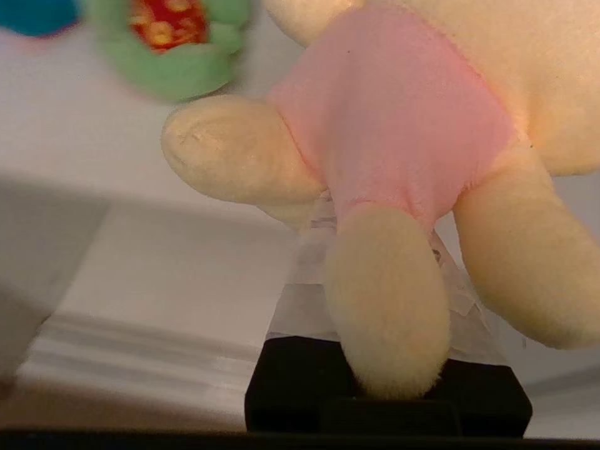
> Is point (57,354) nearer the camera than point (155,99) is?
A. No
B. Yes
A
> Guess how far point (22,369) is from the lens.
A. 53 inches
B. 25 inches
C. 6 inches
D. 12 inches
B
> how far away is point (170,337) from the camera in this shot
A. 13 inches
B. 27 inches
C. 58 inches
B
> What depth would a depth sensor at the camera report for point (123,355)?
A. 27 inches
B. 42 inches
A
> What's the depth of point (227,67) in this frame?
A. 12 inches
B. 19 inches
A
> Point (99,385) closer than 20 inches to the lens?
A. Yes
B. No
B
